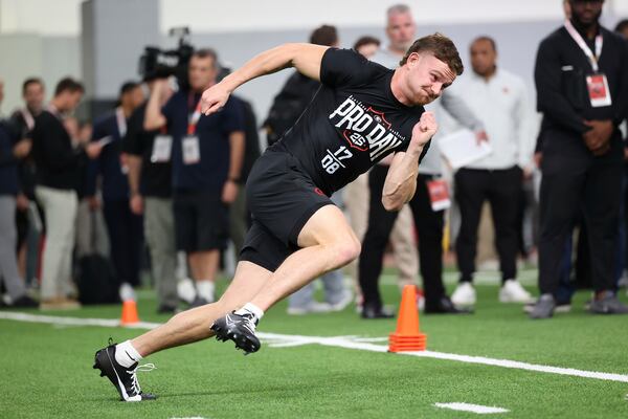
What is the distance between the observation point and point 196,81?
16.5 metres

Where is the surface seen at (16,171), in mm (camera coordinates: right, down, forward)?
(-2971, -381, 19841)

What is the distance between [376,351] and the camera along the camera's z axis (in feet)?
37.6

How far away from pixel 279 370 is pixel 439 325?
3.57 metres

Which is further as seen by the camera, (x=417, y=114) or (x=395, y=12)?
(x=395, y=12)

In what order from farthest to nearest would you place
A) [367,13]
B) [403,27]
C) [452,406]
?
[367,13]
[403,27]
[452,406]

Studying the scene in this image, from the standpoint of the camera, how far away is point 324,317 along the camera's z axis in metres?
15.5

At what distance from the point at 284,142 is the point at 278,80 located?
21937 millimetres

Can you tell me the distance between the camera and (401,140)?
9238 mm

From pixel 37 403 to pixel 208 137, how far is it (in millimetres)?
8002

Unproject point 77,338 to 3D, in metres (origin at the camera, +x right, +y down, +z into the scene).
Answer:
(-1.63, 0.89, 13.74)

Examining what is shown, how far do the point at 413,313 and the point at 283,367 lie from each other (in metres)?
1.14

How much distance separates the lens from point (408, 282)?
17.4 meters

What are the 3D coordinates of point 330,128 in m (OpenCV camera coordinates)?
(0.07, -0.37, 9.16)

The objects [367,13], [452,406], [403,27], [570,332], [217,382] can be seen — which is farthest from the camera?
[367,13]

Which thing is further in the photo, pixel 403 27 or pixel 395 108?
pixel 403 27

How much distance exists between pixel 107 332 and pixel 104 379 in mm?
4382

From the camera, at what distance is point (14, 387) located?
9.77 metres

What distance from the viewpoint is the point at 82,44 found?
2810 centimetres

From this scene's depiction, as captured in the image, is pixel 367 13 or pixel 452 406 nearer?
pixel 452 406

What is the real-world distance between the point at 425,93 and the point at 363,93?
0.30 m

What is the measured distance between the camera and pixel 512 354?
10823mm

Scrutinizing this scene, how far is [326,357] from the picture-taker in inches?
436
